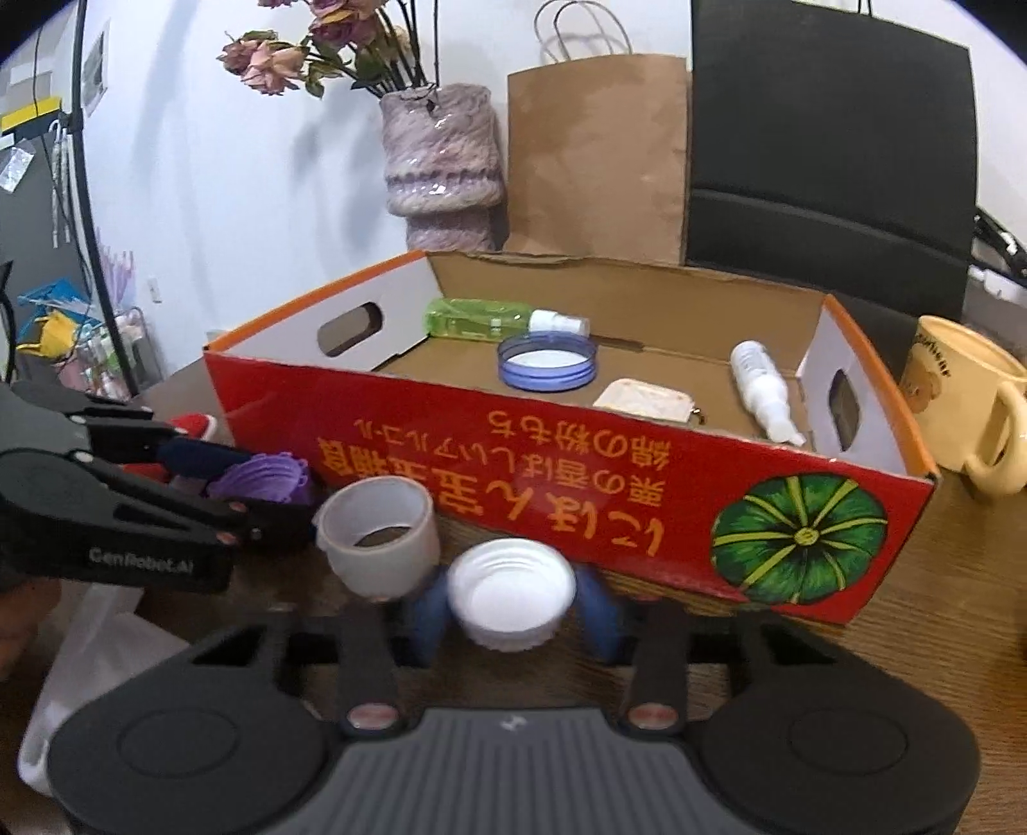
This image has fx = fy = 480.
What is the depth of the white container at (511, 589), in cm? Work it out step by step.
True size: about 3.4 cm
Edges: (511, 538), (511, 651)
Size in pixels = 651 - 538 = 113 px
Distance from the camera = focal length * true size / size in pixels = 480 * 3.4 / 113 = 14.4 cm
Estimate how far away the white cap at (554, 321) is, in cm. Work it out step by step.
True size: about 4.4 cm
Edges: (529, 320), (589, 324)
Size in pixels = sqrt((589 - 529)^2 + (324 - 320)^2) = 60 px
Distance from the camera = focal length * true size / size in pixels = 480 * 4.4 / 60 = 35.2 cm
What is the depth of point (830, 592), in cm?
13.6
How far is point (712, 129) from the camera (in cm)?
29.1
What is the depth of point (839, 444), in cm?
19.7
